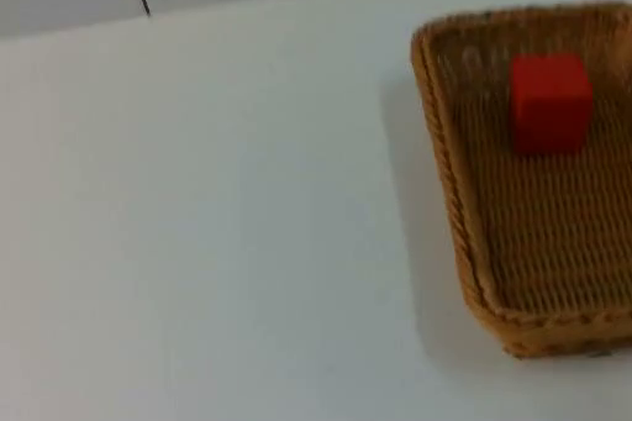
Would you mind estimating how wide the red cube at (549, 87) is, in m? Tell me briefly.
The red cube at (549, 87) is approximately 0.054 m in width.
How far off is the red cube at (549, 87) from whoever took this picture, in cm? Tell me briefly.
The estimated depth of the red cube at (549, 87) from the camera is 52.1 cm.
